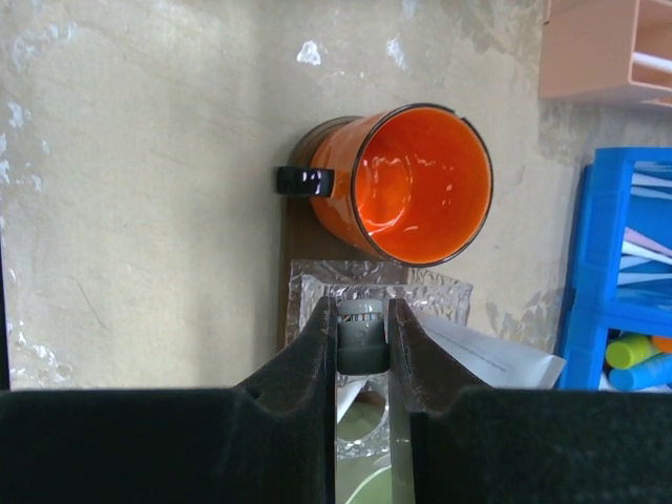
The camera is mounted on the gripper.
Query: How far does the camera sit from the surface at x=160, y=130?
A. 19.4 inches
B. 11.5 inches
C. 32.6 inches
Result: B.
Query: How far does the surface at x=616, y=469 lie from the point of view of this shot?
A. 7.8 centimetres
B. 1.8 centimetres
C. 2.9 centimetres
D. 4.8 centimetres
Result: C.
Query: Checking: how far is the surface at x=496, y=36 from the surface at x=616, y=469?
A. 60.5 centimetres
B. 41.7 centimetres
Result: B.
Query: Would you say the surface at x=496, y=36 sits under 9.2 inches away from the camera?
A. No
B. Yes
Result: A.
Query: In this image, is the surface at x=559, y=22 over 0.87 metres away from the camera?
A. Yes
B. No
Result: B.
